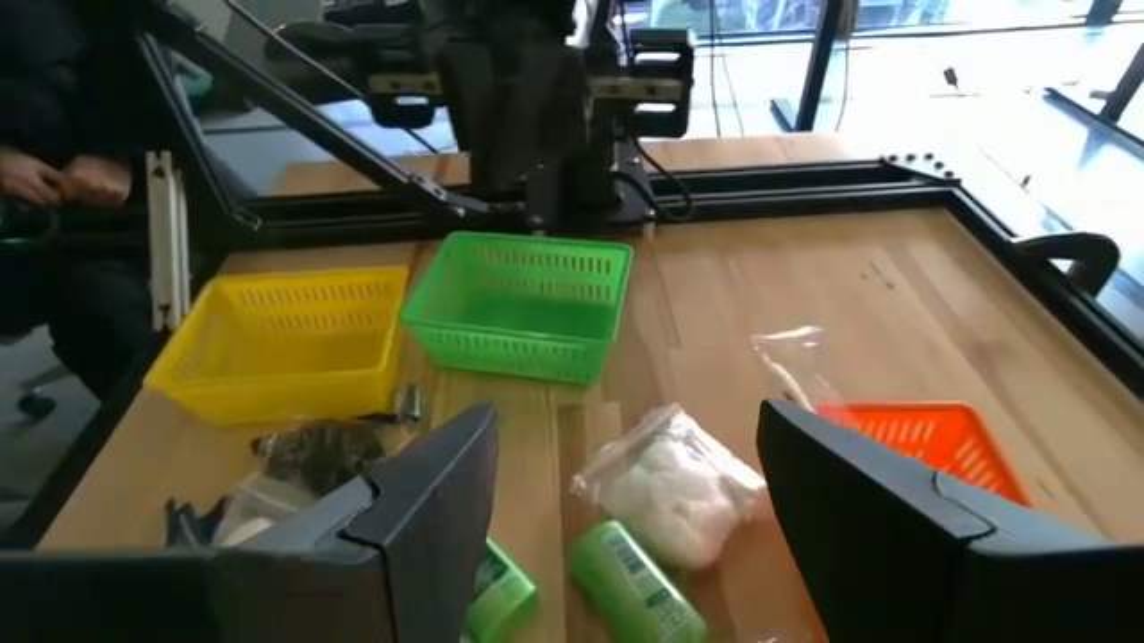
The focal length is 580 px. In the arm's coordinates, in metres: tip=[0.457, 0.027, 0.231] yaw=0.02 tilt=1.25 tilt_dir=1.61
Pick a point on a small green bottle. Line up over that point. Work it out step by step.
Small green bottle: pixel (649, 615)
Where the gripper would land: below the picture
Error right in the picture ≈ 0.009 m
Error up in the picture ≈ 0.052 m
Picture right, in the arm's axes = (cos(yaw), sin(yaw)) = (cos(0.02), sin(0.02)) = (1.000, 0.020)
Picture up, in the arm's axes = (-sin(yaw), cos(yaw)) = (-0.020, 1.000)
Move = error right × picture right + error up × picture up = 0.009 × (1.000, 0.020) + 0.052 × (-0.020, 1.000) = (0.008, 0.052) m
Target = tip + move = (0.457, 0.027) + (0.008, 0.052) = (0.465, 0.079) m
Length of the move = √(0.008² + 0.052²) = 0.053 m
Already lined up (within 0.02 m)? 0.053 ≥ 0.02, so no
